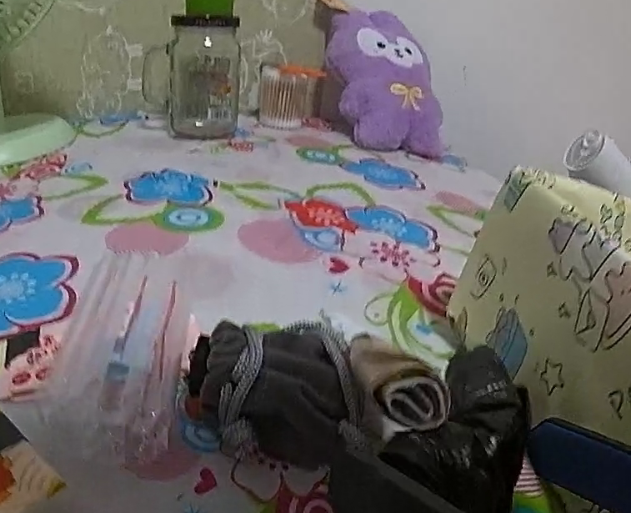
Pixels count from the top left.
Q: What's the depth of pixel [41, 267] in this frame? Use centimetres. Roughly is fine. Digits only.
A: 27
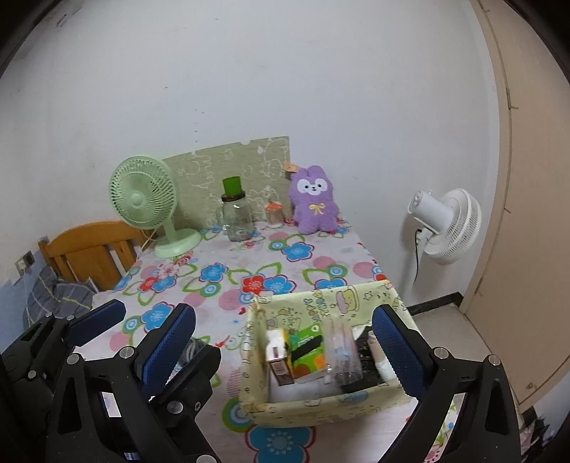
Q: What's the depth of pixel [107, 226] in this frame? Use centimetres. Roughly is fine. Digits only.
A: 70
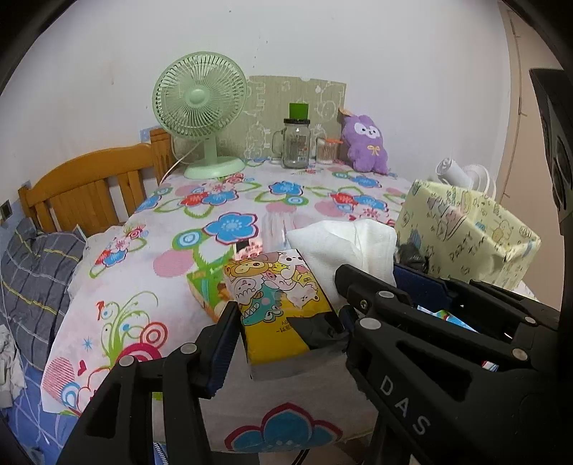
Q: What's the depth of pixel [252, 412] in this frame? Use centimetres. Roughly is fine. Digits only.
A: 12
